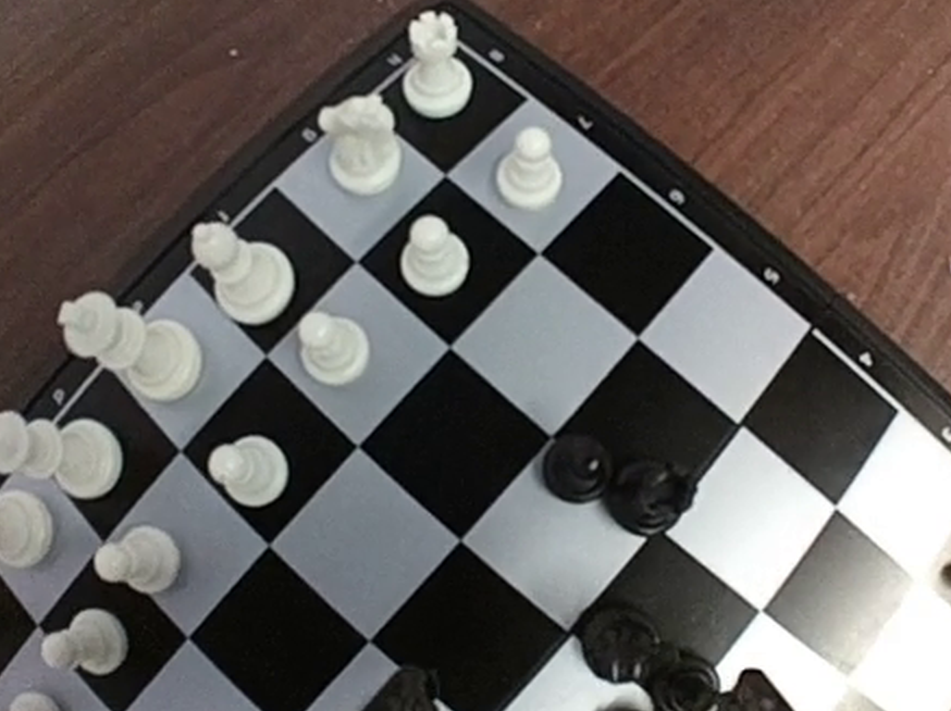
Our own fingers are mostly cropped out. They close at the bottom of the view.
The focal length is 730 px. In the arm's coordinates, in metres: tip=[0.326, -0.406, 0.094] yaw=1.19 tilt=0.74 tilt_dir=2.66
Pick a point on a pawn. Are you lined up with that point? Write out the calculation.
Pawn: at (251, 468)
Spot straight below the gripper: (552, 649)
Gap right in the image ≈ -0.065 m
Gap up in the image ≈ 0.036 m
Image right, in the arm's axes = (cos(yaw), sin(yaw)) = (cos(1.19), sin(1.19)) = (0.372, 0.928)
Image up, in the arm's axes = (-sin(yaw), cos(yaw)) = (-0.928, 0.372)
Move = gap right × image right + gap up × image up = -0.065 × (0.372, 0.928) + 0.036 × (-0.928, 0.372) = (-0.058, -0.047) m
Target = tip + move = (0.326, -0.406) + (-0.058, -0.047) = (0.268, -0.453) m
Distance to move = √((-0.058)² + (-0.047)²) = 0.075 m
Lined up (within 0.02 m)? 0.075 ≥ 0.02, so no
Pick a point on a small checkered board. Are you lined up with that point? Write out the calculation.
Small checkered board: at (632, 316)
Spot straight below the gripper: (552, 649)
Gap right in the image ≈ 0.018 m
Gap up in the image ≈ 0.079 m
Image right, in the arm's axes = (cos(yaw), sin(yaw)) = (cos(1.19), sin(1.19)) = (0.372, 0.928)
Image up, in the arm's axes = (-sin(yaw), cos(yaw)) = (-0.928, 0.372)
Move = gap right × image right + gap up × image up = 0.018 × (0.372, 0.928) + 0.079 × (-0.928, 0.372) = (-0.067, 0.046) m
Target = tip + move = (0.326, -0.406) + (-0.067, 0.046) = (0.259, -0.360) m
Distance to move = √((-0.067)² + 0.046²) = 0.081 m
Lined up (within 0.02 m)? 0.081 ≥ 0.02, so no
